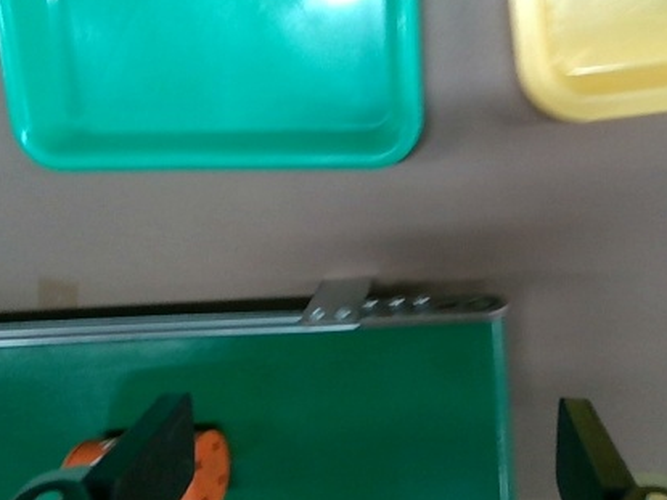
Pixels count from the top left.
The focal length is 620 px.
The conveyor belt at pixel [356, 441], as compared with the yellow tray at pixel [609, 39], is found further to the left in the image.
Vertical direction of the conveyor belt at pixel [356, 441] from the yellow tray at pixel [609, 39] in the frame: down
